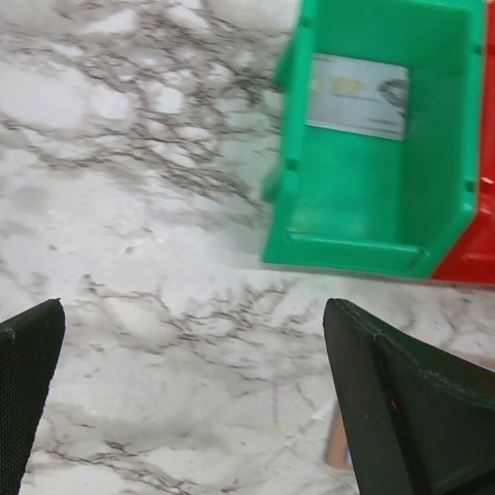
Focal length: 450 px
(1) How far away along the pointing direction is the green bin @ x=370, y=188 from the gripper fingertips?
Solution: About 7.0in.
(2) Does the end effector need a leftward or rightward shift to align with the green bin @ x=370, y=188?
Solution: Easy: right.
